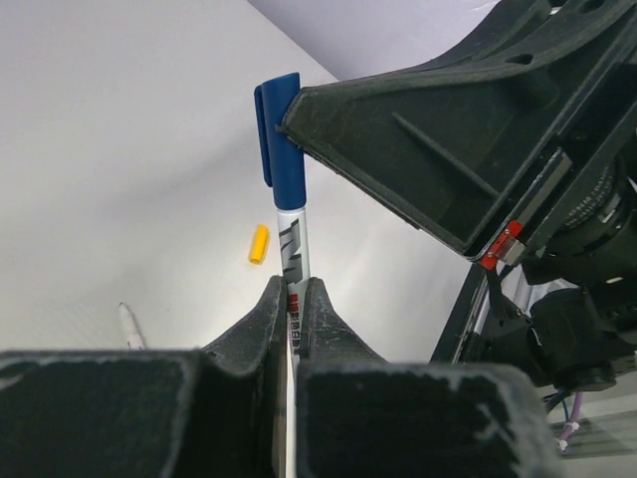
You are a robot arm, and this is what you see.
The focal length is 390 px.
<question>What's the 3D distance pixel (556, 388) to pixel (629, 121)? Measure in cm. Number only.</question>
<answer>32.8</answer>
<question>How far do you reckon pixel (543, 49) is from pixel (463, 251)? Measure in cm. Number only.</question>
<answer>7.1</answer>
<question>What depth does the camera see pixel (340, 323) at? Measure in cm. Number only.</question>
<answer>9.9</answer>
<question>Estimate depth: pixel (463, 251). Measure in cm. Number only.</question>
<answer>14.1</answer>
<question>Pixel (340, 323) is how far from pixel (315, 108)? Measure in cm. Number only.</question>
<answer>6.1</answer>
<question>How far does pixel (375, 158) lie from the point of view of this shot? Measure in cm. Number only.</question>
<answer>12.6</answer>
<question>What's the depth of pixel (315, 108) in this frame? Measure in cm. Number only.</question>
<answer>11.2</answer>
